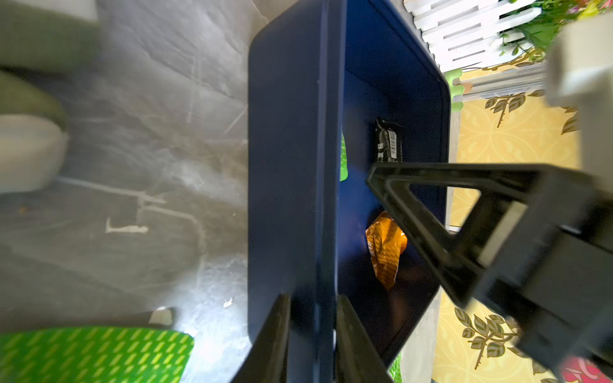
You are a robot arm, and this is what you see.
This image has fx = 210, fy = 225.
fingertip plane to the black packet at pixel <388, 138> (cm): 14.9
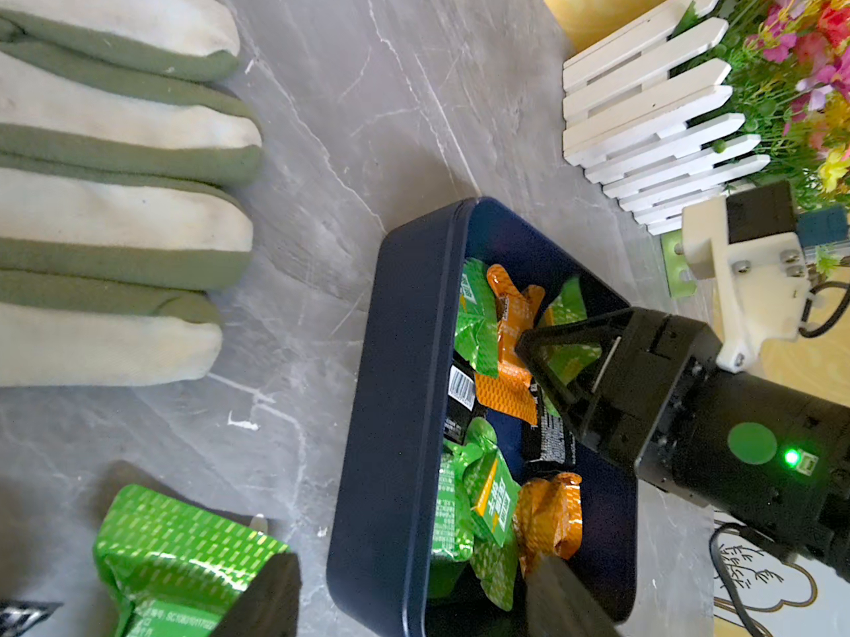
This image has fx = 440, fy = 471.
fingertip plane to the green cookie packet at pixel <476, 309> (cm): 16.3
